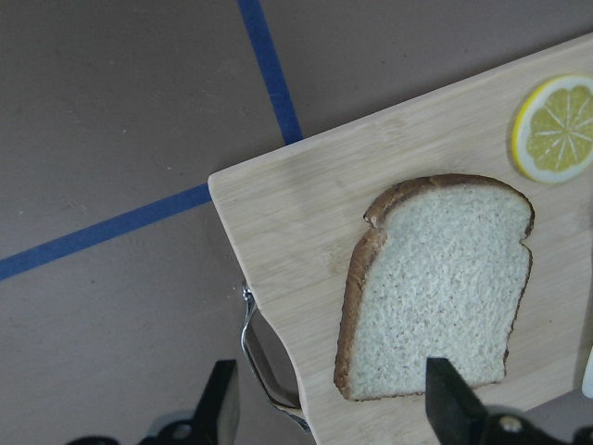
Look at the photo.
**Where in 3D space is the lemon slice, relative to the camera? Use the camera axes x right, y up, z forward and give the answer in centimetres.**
(13.4, 4.8, 22.7)

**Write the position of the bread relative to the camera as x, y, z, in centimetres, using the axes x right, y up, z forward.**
(7.7, -2.1, 23.1)

